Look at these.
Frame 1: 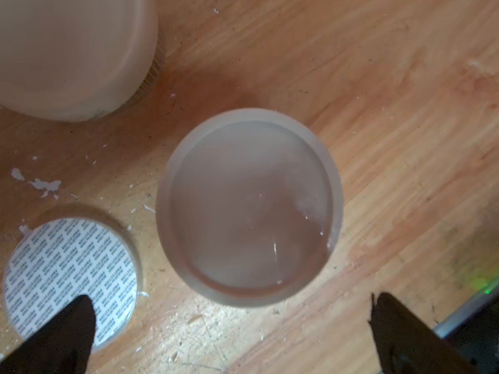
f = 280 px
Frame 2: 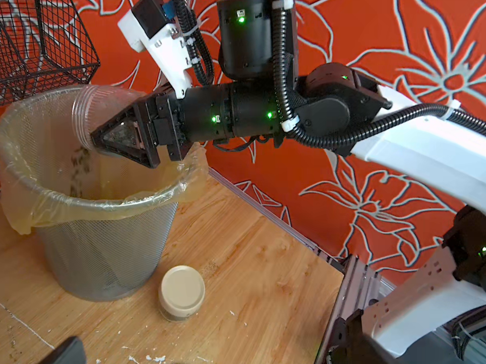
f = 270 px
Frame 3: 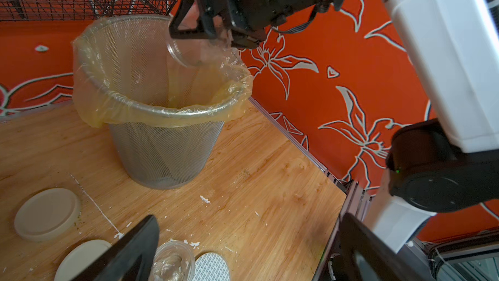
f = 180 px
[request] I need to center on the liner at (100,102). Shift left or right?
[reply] left
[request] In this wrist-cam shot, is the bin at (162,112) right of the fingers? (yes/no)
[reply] no
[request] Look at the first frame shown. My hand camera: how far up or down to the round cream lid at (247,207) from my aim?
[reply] 0.008 m up
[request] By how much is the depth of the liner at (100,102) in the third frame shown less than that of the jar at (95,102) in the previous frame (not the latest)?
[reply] 0.217 m
